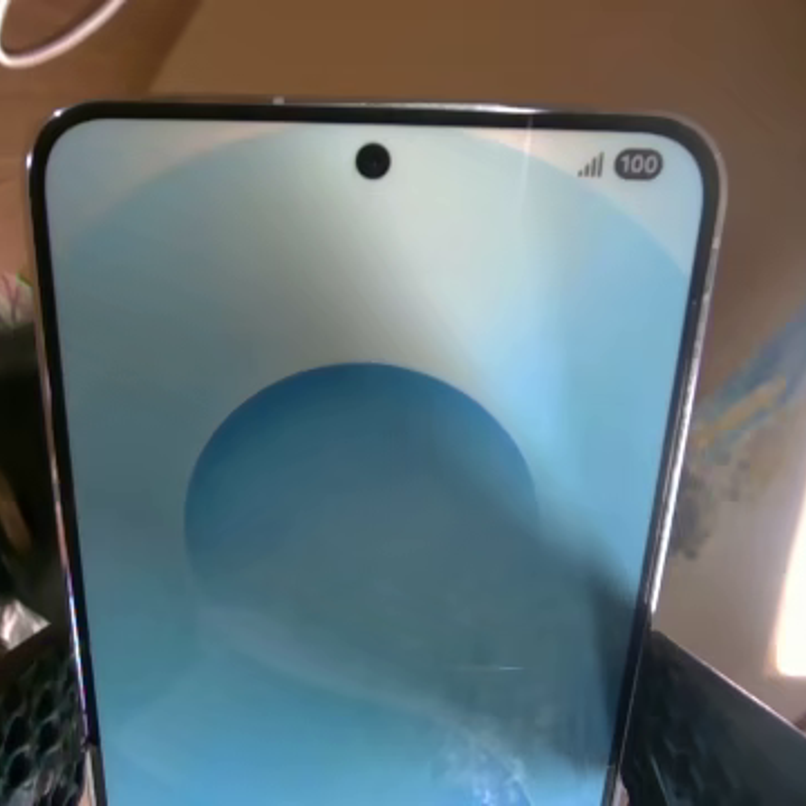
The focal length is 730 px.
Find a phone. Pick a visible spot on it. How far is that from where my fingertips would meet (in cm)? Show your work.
Where the fingertips would meet: at (349, 662), depth ≈ 9.5 cm
Phone: at (372, 292), depth ≈ 7.3 cm
Forward = object depth − fingertip depth = 7.3 − 9.5 = -2.2 cm
Right of the fingertips ≈ 0.3 cm
Down from the fingertips ≈ -4.5 cm
Distance = √(forward² + right² + down²) = √((-2.2)² + 0.3² + (-4.5)²) = 5.0 cm
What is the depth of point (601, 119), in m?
0.067
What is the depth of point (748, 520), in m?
2.702
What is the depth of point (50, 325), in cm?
7.4
